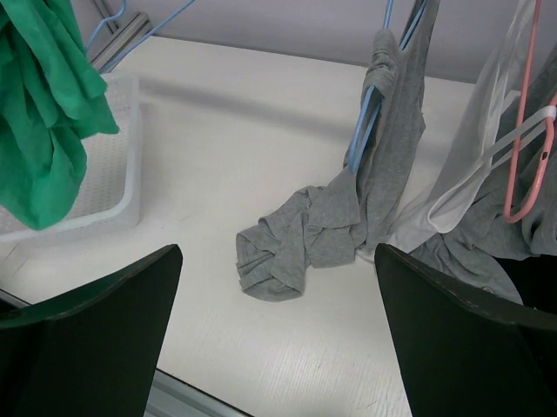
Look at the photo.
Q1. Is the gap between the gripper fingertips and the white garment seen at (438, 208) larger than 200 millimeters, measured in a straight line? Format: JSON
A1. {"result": true}

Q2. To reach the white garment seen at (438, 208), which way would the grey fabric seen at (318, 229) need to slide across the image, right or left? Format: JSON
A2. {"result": "right"}

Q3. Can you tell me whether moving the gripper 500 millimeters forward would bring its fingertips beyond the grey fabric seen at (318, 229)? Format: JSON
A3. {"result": true}

